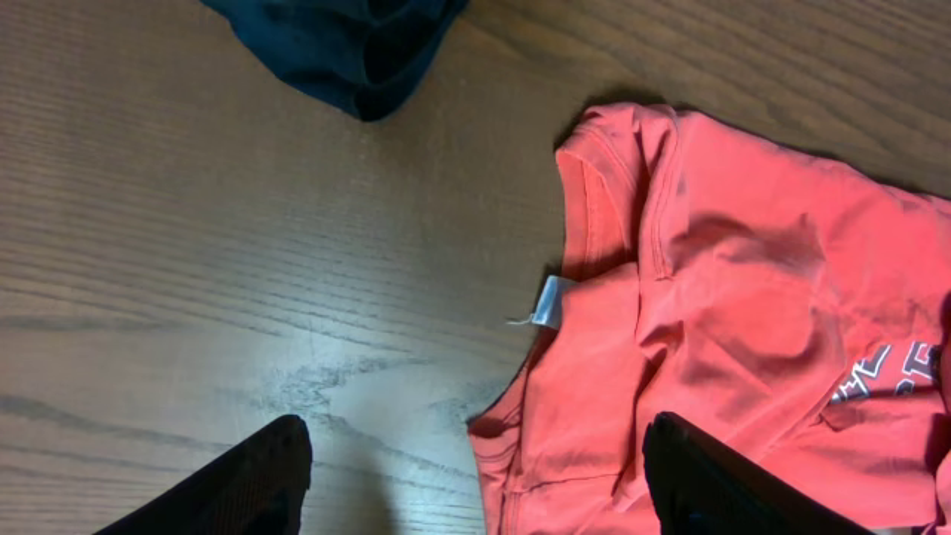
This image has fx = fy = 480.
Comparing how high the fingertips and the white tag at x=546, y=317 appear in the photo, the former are lower.
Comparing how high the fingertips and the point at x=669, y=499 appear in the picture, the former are higher.
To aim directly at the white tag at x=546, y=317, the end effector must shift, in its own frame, down.
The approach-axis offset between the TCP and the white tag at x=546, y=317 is 184 millimetres.
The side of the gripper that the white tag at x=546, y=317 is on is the right.
